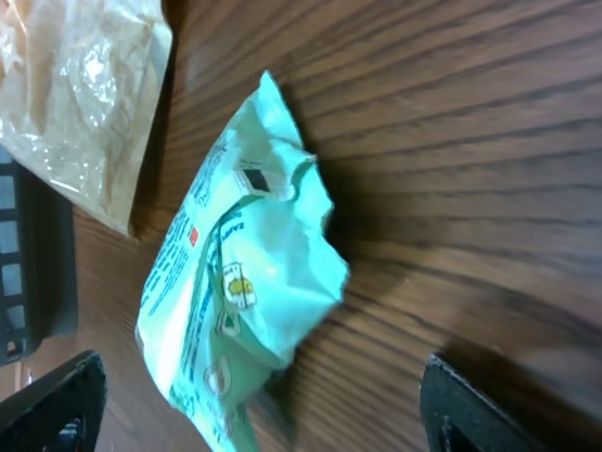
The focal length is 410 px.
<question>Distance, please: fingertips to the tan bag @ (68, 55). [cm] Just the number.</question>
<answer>17.6</answer>
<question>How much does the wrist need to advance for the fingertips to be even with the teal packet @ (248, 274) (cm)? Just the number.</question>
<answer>1.2</answer>
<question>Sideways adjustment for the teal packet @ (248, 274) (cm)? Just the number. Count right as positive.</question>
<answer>-0.3</answer>
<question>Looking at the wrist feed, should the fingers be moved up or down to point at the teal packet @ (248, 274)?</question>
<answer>up</answer>
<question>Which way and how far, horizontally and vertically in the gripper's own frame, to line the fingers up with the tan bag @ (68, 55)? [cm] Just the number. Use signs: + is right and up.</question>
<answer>[-9.2, 6.4]</answer>
